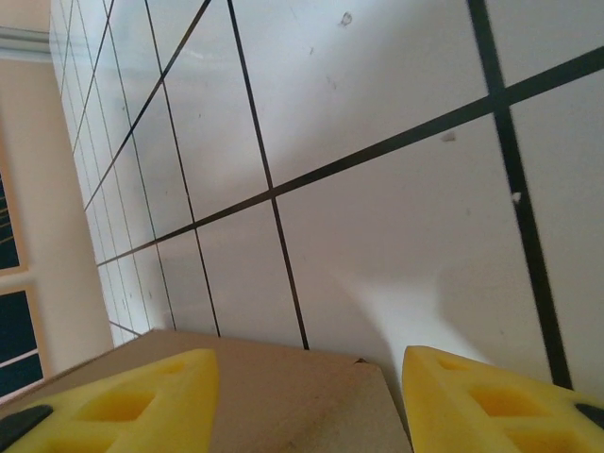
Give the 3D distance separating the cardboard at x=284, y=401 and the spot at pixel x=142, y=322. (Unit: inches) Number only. 13.7
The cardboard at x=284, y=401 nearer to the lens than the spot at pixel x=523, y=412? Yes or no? No.
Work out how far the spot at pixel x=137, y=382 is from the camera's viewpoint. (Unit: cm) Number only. 7.2
